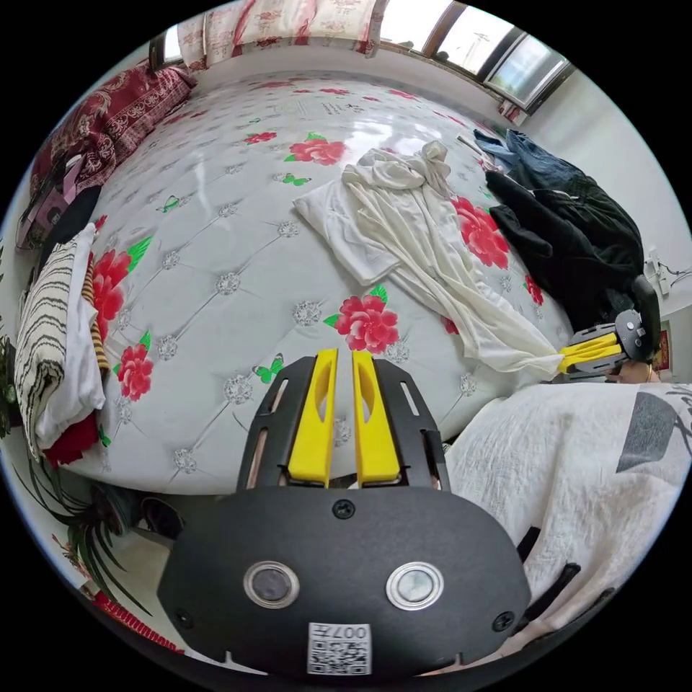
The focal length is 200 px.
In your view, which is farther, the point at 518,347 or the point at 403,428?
the point at 518,347

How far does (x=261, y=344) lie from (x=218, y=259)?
13.4 cm

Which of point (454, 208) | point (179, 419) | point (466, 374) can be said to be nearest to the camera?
point (179, 419)

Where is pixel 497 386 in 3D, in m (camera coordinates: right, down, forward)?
(0.219, 0.050, 0.247)

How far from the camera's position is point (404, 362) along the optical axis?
22.9 cm

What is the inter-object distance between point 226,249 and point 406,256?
0.246m

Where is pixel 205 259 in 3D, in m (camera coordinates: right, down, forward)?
(-0.187, -0.122, 0.211)

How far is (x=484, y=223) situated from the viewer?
320mm

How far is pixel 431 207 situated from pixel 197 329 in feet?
1.324

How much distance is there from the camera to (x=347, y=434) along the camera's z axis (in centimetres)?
20.2

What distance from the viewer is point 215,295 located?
0.207 metres

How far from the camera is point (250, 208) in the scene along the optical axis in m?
0.234

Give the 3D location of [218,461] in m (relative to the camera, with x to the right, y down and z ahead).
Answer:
(-0.138, 0.116, 0.171)

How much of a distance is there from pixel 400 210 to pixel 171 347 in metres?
0.378

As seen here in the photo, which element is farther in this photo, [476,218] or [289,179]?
[476,218]

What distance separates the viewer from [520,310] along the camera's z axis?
29.2 centimetres

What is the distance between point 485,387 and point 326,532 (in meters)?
0.284

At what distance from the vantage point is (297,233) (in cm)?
23.9

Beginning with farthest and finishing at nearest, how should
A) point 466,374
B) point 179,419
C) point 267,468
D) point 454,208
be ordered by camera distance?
point 454,208, point 466,374, point 179,419, point 267,468

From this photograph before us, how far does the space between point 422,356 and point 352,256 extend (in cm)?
15.4

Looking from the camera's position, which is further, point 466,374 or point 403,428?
point 466,374

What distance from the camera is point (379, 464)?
64 millimetres

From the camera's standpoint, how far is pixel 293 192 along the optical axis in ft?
0.824
